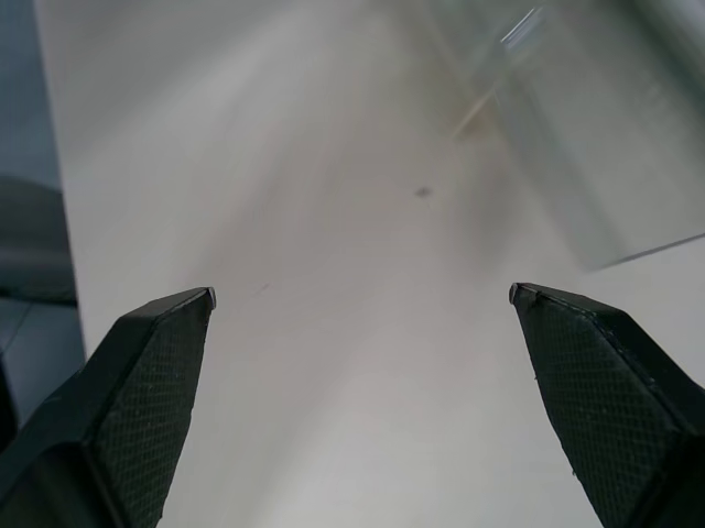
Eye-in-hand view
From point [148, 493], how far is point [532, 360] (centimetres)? 7.9
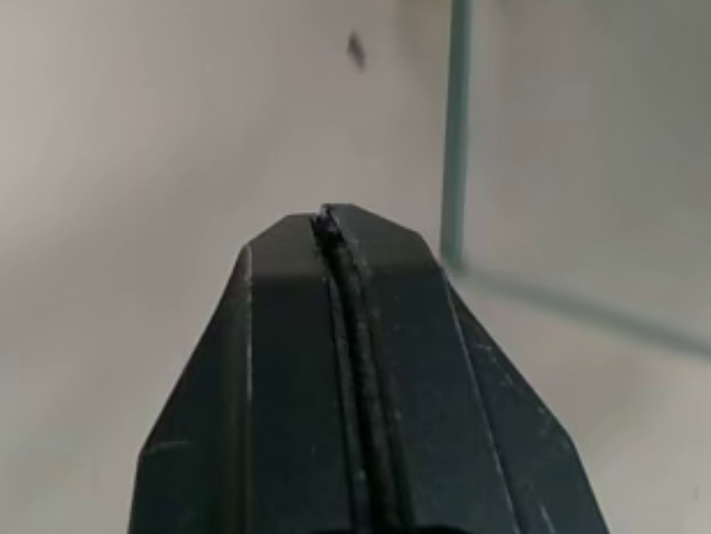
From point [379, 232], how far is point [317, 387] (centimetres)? 2.2
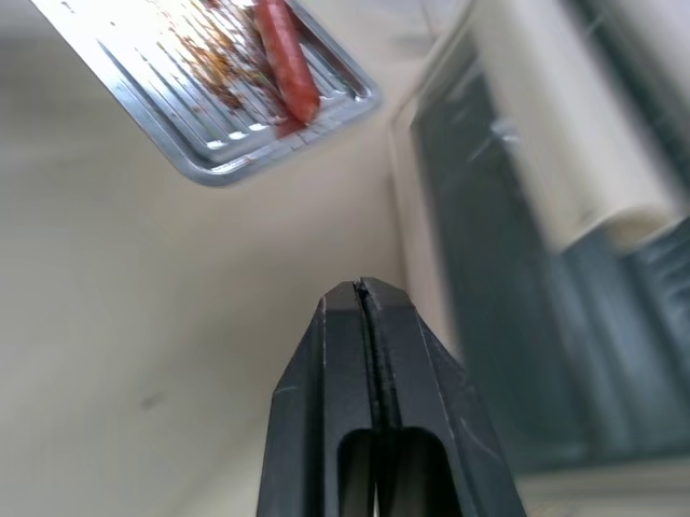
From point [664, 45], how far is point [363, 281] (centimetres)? 13.0
